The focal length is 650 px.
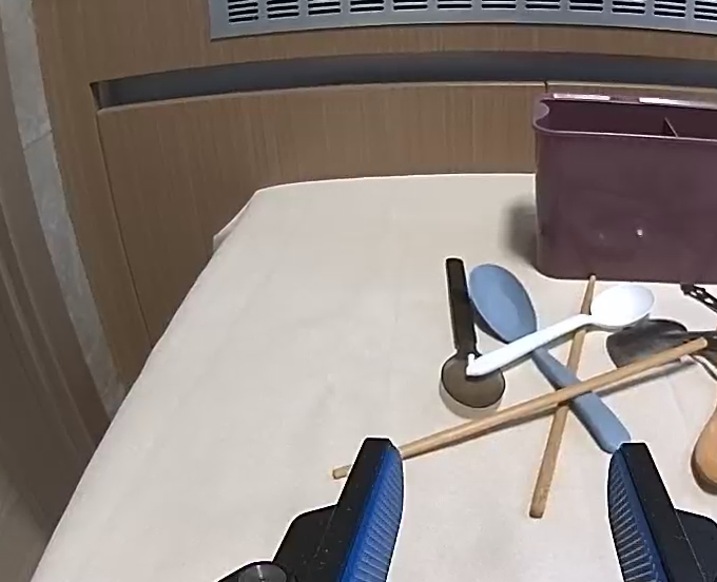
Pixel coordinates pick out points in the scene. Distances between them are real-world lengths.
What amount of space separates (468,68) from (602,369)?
1.058ft

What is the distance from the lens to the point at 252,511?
0.278 m

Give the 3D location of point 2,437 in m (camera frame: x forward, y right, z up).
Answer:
(0.692, -0.442, -0.171)

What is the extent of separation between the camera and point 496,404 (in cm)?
31.6

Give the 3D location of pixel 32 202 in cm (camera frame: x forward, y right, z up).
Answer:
(59.2, -33.4, 8.5)

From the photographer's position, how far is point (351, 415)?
326 millimetres

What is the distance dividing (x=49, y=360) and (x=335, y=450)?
17.66 inches

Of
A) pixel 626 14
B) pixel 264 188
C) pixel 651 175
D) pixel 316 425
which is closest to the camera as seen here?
pixel 316 425

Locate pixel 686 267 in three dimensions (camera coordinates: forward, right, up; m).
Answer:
(0.391, 0.216, 0.016)

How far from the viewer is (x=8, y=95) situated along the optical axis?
53.7cm

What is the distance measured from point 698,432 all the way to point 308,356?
0.712ft

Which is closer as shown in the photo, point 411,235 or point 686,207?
point 686,207

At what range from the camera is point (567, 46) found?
51.1 cm

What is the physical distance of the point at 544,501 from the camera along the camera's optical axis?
26.0cm

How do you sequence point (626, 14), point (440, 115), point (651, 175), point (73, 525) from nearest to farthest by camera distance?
point (73, 525) < point (651, 175) < point (626, 14) < point (440, 115)

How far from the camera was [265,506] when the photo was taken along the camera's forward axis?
0.279 metres

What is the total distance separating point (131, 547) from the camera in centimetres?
26.4

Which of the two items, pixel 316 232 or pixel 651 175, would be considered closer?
pixel 651 175

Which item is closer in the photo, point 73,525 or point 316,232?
point 73,525

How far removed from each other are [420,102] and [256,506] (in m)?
0.398

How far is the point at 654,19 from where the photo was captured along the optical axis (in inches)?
19.04

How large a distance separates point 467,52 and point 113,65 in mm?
344

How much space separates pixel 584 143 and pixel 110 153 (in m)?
0.479
